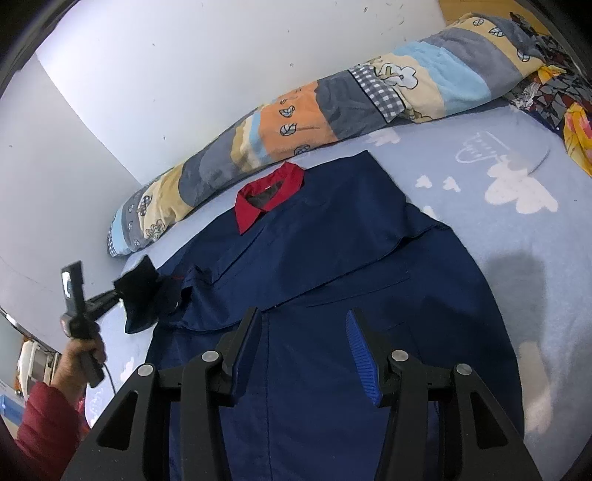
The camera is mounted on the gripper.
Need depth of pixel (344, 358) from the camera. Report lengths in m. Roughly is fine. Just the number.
0.21
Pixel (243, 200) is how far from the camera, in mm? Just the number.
499
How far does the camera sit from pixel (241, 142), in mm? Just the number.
519
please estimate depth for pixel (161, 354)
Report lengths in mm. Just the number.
339
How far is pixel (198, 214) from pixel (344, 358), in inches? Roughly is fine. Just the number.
24
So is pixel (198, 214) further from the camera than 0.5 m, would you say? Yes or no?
yes
